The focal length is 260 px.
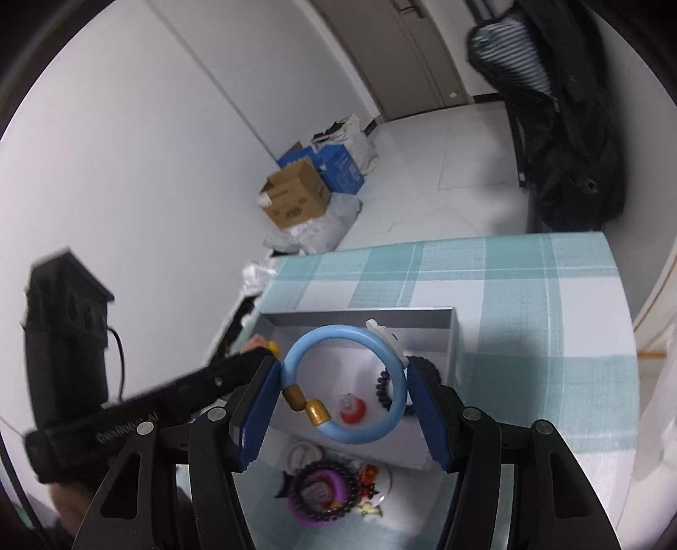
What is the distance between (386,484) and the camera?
14.4 cm

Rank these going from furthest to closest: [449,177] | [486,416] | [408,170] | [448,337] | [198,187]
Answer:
[408,170]
[449,177]
[198,187]
[448,337]
[486,416]

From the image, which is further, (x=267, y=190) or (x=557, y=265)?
(x=267, y=190)

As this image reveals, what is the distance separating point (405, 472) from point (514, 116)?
1005mm

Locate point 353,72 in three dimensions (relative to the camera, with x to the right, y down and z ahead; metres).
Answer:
(0.073, -1.945, 1.689)

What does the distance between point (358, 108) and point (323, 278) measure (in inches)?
86.51

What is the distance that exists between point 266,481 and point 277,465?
0.022 metres

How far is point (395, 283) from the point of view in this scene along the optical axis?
0.270 m

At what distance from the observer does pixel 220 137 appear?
36.95 inches

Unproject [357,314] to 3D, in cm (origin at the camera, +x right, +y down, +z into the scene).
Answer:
(0.9, 1.5, 19.0)

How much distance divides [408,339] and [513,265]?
12.6 centimetres

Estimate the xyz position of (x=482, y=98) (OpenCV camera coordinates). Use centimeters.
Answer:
(112.7, -160.8, 148.0)

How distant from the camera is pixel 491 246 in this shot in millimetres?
233

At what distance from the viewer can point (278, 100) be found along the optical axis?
1.182 meters

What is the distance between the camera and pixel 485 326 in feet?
0.625

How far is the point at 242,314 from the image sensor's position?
1068 millimetres

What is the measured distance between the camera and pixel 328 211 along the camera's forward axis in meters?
1.109

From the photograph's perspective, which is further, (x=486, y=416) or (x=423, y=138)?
(x=423, y=138)

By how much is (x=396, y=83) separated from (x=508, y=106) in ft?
5.398

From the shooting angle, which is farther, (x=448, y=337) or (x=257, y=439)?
(x=448, y=337)

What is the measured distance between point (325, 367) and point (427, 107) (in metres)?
2.422

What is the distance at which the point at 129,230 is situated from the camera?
2.248 ft

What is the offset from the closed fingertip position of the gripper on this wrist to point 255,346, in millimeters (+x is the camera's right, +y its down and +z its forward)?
(-57, -4, 23)

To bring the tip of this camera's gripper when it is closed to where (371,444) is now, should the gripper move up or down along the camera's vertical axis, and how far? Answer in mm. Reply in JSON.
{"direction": "down", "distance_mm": 77}

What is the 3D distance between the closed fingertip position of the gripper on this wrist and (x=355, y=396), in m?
0.094

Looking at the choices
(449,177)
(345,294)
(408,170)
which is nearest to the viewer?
(345,294)

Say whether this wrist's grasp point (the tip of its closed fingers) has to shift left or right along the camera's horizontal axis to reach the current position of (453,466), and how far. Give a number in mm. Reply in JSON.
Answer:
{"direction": "right", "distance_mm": 30}
